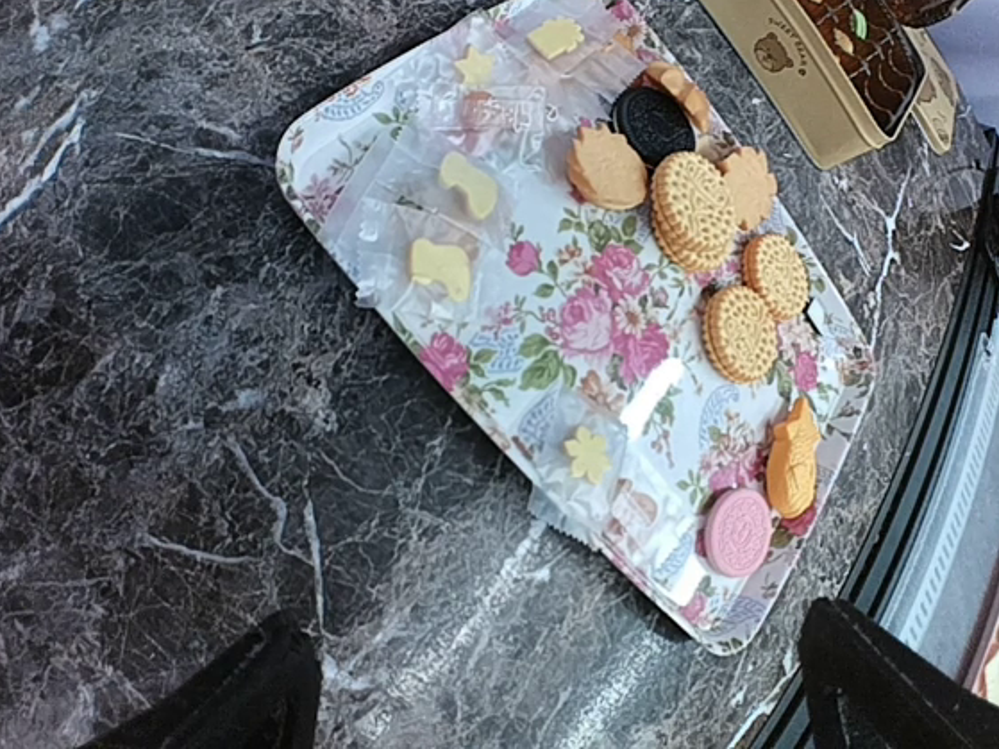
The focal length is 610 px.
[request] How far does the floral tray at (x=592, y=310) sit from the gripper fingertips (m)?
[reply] The floral tray at (x=592, y=310) is 0.177 m away.
